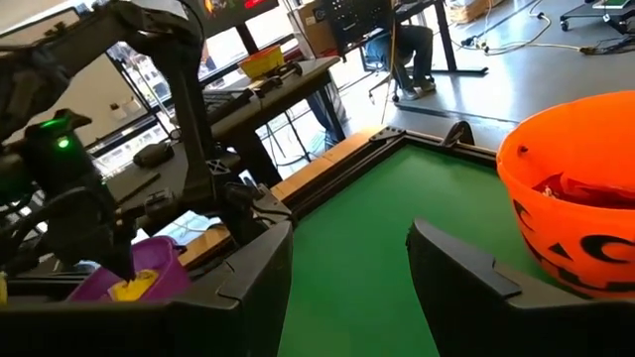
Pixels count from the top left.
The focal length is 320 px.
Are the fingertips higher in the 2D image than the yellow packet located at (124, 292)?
Yes.

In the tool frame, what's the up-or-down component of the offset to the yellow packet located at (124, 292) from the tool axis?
About 23.0 cm down.

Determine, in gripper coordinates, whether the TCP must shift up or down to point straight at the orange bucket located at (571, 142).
It's down in the gripper's frame.

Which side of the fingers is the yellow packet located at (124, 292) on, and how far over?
27.1 cm to the left, approximately.

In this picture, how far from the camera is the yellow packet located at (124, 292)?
I'd estimate 41.7 cm.

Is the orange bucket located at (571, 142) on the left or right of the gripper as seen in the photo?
It's right for the orange bucket located at (571, 142).

